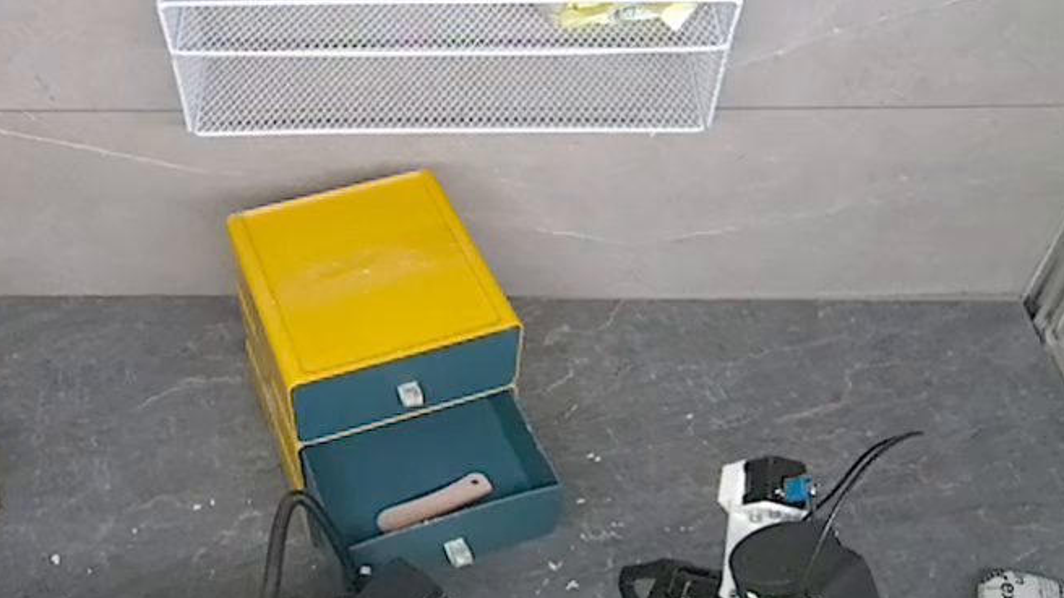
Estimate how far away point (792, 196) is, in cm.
116.5
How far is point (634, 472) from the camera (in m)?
1.104
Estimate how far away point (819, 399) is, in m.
1.156
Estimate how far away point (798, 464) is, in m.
0.738
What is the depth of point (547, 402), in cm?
115.8
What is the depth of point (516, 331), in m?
0.918
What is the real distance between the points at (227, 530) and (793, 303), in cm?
62.8
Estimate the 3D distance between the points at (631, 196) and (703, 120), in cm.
21.6
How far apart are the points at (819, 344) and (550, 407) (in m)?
0.291
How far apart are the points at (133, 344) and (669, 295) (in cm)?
55.9
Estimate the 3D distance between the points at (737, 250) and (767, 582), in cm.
67.5
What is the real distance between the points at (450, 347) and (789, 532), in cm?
32.4
